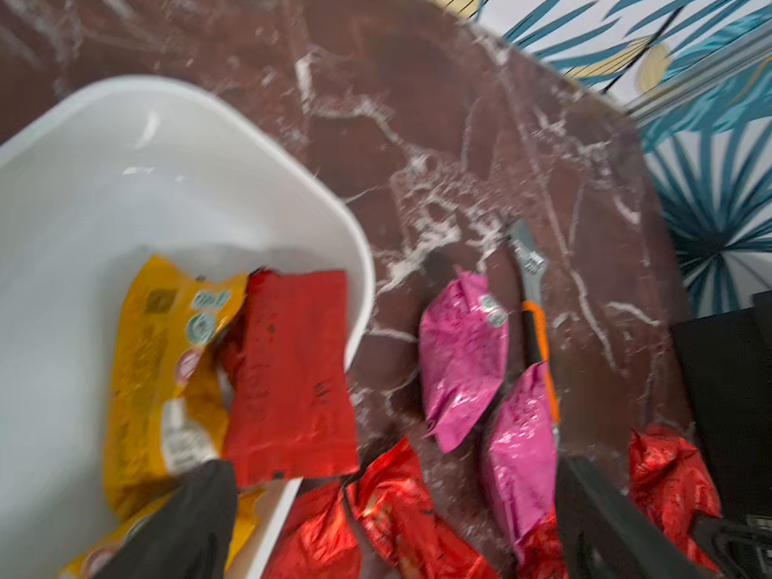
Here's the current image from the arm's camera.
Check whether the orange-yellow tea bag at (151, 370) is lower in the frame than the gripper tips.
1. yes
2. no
2
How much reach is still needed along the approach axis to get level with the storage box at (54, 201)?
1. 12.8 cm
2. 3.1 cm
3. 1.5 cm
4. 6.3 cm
1
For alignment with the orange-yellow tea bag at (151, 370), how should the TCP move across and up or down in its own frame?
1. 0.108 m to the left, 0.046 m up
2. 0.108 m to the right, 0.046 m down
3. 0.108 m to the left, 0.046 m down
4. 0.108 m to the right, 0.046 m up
3
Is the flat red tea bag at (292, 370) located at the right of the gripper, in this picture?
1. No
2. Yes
1
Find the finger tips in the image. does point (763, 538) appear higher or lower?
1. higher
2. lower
2
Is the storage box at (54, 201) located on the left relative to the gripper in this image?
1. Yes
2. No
1
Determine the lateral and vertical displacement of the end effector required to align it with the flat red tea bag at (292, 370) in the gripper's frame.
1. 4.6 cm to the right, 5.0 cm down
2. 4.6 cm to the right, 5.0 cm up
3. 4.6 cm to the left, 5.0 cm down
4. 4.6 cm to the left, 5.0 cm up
3
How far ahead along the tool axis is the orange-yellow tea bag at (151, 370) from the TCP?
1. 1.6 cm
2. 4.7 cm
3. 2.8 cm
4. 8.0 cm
4
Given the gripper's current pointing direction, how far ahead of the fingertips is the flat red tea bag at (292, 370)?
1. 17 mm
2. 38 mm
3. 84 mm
3
